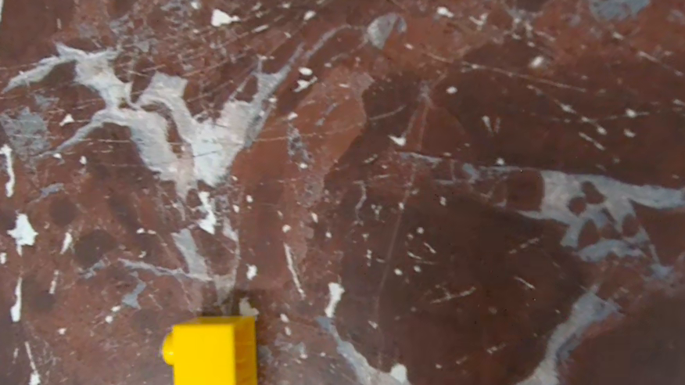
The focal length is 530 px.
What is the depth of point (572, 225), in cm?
15.4
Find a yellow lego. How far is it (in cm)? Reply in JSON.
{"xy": [209, 346], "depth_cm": 15.3}
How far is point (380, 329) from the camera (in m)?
0.162
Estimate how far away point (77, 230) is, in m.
0.176
